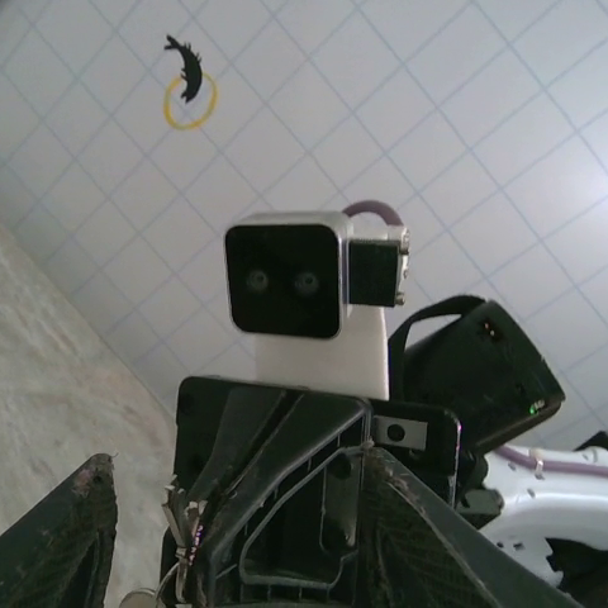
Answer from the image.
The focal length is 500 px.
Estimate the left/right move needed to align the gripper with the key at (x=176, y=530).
left 1.3 cm

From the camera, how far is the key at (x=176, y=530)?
10.6 cm

